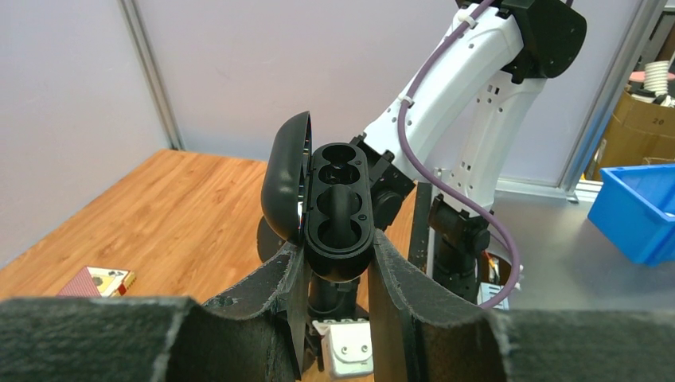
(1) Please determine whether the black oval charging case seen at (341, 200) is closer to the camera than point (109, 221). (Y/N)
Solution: Y
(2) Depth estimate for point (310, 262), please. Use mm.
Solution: 117 mm.
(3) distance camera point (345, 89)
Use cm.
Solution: It's 79.1 cm away.
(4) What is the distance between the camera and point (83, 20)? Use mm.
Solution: About 695 mm.
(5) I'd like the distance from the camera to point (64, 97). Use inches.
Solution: The camera is 26.8 in from point (64, 97).
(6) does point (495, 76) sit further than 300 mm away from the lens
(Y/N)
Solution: Y
